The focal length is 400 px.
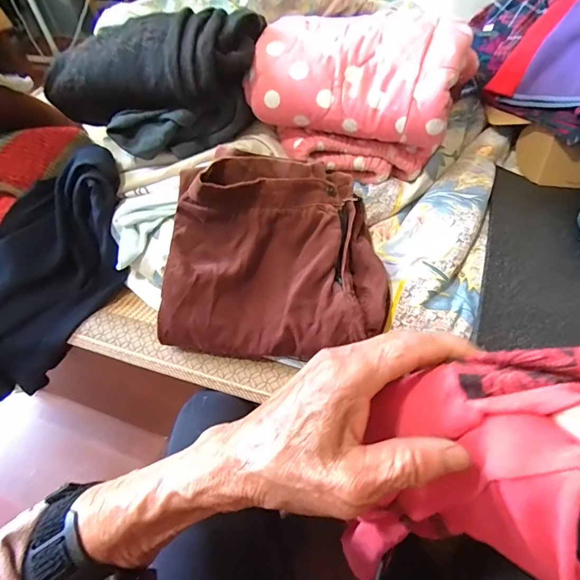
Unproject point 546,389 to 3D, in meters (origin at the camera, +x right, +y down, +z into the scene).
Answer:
(0.109, 0.042, 0.170)

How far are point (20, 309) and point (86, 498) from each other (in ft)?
1.20

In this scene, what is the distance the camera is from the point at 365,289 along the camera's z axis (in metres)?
0.46

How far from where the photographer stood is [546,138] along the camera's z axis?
55.3cm

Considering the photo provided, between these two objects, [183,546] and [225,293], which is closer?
[183,546]

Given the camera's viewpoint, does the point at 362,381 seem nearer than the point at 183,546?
Yes

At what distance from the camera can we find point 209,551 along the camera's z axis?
36.6cm

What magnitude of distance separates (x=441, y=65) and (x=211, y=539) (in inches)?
21.70

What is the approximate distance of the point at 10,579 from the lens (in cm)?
20.9

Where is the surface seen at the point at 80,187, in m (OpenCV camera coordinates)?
(-0.257, -0.125, 0.487)

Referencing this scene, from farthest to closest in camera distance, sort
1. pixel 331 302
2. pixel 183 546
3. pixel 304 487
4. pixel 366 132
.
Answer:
pixel 366 132 → pixel 331 302 → pixel 183 546 → pixel 304 487

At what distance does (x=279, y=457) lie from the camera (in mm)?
183

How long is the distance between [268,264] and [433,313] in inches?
7.76

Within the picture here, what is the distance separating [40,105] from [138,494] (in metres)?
0.68

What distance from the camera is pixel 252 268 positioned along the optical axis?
467 mm

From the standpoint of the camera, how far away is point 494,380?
6.93 inches

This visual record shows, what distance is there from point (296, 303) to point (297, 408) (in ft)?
0.84

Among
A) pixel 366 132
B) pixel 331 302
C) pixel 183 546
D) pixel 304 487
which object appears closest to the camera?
pixel 304 487

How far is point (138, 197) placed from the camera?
0.52 metres

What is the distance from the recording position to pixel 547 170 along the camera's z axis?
562 mm

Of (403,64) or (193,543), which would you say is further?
(403,64)

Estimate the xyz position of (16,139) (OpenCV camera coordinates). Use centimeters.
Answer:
(-36.9, -20.3, 53.7)

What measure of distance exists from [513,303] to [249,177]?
33.3 centimetres
